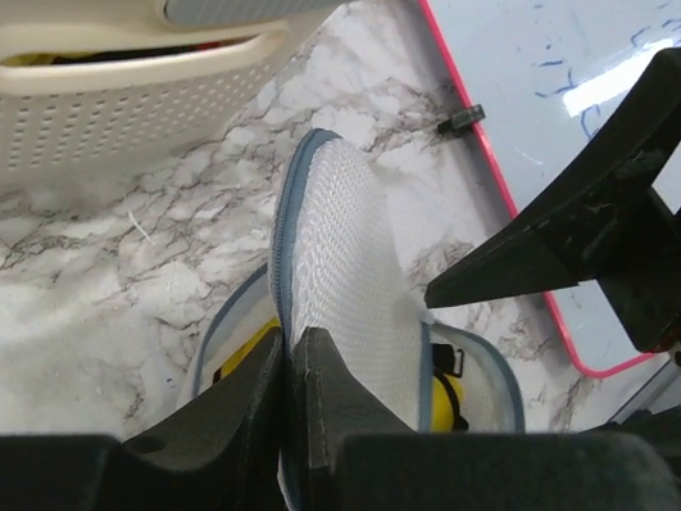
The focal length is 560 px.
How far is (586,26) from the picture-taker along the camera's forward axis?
0.507m

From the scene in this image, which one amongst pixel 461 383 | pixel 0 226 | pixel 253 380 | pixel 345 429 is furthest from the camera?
pixel 0 226

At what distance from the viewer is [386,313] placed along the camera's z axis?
0.216 metres

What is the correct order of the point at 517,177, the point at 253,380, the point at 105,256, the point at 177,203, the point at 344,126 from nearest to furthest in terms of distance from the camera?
the point at 253,380 → the point at 105,256 → the point at 177,203 → the point at 344,126 → the point at 517,177

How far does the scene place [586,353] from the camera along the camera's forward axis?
490 millimetres

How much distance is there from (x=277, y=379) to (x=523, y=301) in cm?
44.8

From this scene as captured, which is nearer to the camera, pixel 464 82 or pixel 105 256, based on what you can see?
pixel 105 256

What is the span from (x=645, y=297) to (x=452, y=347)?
0.091 metres

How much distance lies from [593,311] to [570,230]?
320 mm

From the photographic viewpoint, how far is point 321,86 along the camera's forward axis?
44.7 cm

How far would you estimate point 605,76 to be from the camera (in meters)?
0.505

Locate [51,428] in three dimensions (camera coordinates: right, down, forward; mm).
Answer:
(-150, 90, 280)

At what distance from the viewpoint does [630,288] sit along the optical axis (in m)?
0.222

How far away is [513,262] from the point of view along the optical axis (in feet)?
0.716

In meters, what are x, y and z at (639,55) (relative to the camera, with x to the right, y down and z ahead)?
(0.267, -0.179, 0.509)

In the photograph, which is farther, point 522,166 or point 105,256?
point 522,166

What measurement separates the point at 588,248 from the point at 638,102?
0.059 m

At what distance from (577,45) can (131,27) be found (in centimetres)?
44.3

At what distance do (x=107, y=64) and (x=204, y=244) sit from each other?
161mm

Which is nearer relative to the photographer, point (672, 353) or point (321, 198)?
point (321, 198)

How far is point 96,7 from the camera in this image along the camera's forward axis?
164mm

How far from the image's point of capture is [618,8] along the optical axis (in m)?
0.510

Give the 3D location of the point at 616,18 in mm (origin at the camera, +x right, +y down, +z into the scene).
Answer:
(247, -212, 509)
